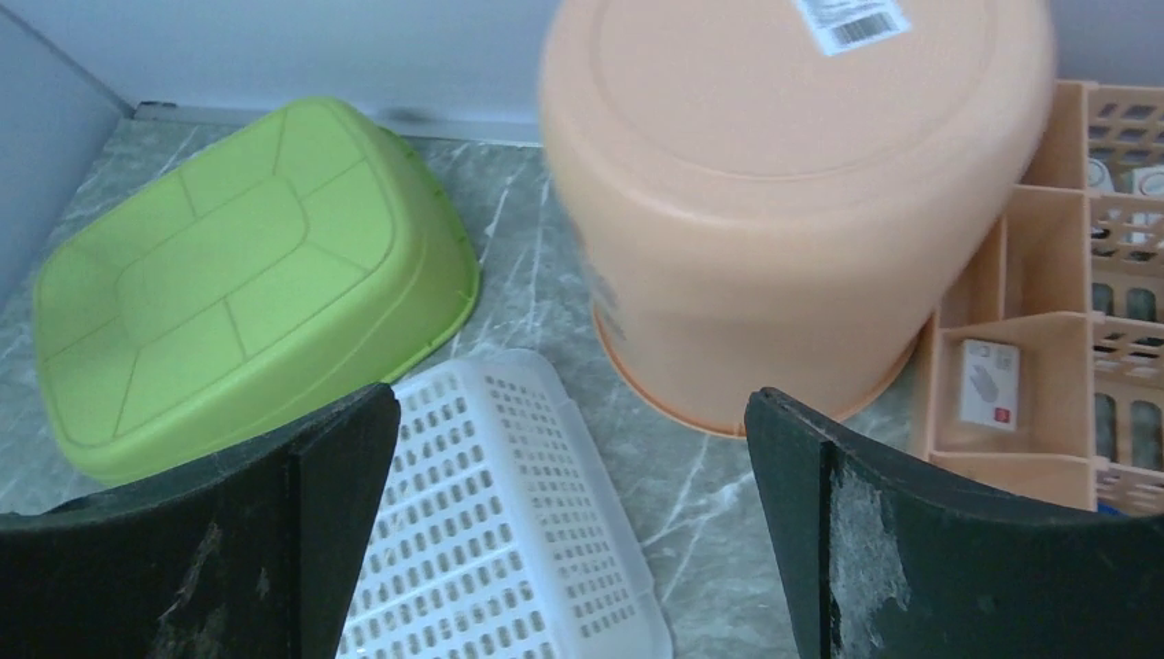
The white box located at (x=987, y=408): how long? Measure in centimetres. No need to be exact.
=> 5 centimetres
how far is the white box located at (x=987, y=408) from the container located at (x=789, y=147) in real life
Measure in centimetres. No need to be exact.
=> 25 centimetres
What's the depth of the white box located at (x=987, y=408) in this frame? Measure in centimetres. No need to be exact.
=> 35 centimetres
